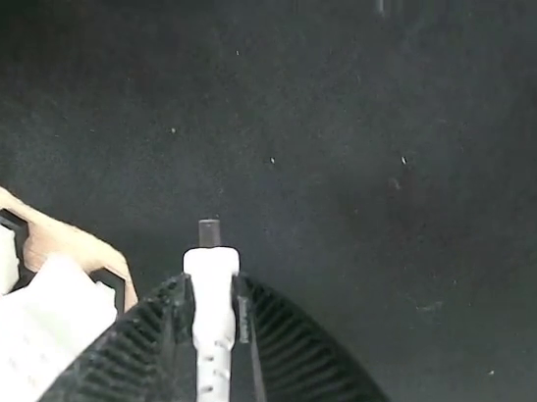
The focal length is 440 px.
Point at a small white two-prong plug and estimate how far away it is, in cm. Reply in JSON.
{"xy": [211, 266], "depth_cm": 13.7}
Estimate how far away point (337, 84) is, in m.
0.185
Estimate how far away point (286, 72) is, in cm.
18.2
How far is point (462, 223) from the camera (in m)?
0.212
